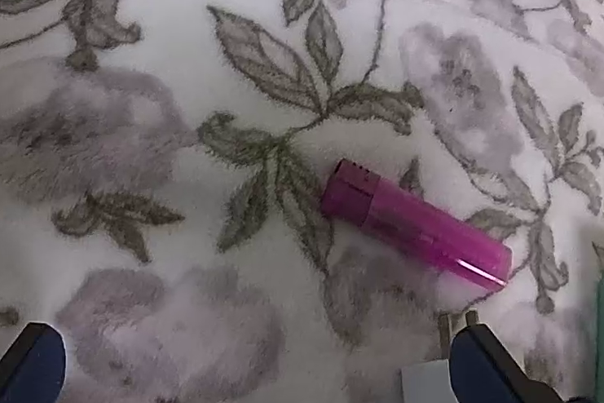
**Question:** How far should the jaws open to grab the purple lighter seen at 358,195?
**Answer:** Probably around 1.9 cm.

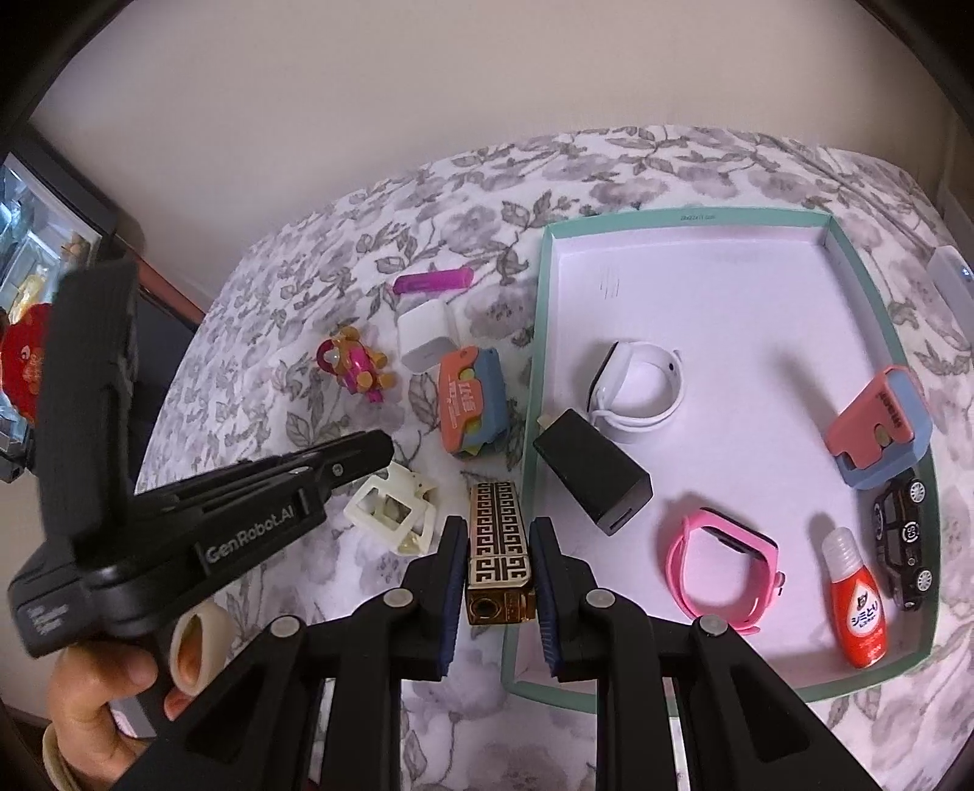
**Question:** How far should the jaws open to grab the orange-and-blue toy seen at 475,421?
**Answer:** Probably around 4.0 cm.

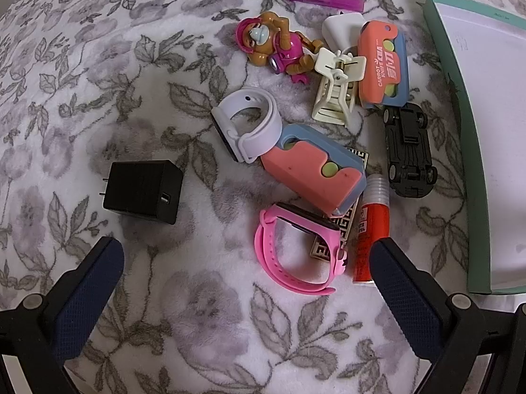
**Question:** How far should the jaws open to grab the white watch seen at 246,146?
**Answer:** Probably around 4.3 cm.

